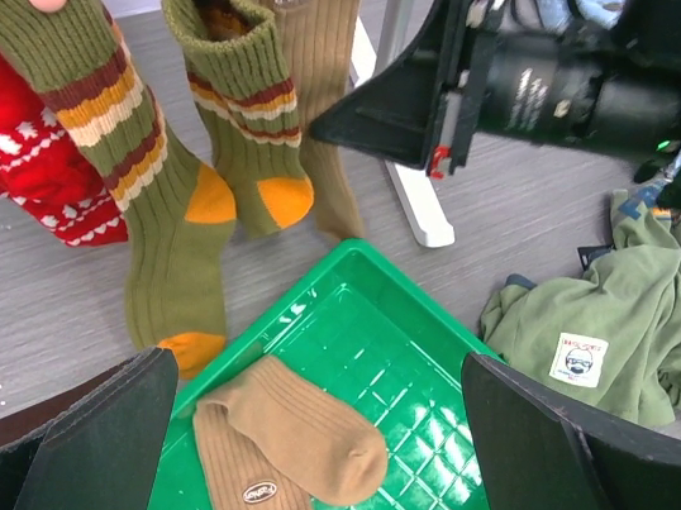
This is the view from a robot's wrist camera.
If you rotated the image a half turn, which side of the tan sock seen at 308,432 would the olive striped sock seen at 68,52 be on, left or right? right
If a sonar at the camera pinged, whose echo would come back last, the olive striped sock seen at 68,52 or the tan sock seen at 308,432? the tan sock
If objects are stored in an array ordered by image column, with index 0 at the left, which gets the last index: the olive striped sock seen at 68,52 or the tan sock seen at 308,432? the tan sock
